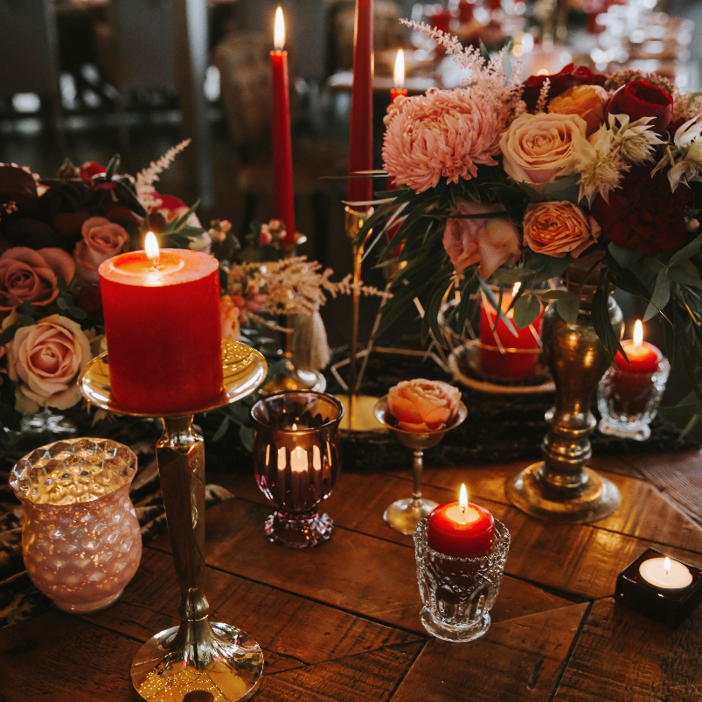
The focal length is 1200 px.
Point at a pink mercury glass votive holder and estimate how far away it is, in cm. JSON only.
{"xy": [79, 521], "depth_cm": 80.3}
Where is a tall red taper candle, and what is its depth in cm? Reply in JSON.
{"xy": [281, 128], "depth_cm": 97.9}
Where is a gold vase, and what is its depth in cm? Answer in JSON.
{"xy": [572, 416], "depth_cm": 97.2}
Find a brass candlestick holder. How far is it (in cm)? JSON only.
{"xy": [198, 642], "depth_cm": 78.0}
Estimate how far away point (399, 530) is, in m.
0.933
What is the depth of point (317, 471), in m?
0.889
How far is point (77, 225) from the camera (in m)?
0.964
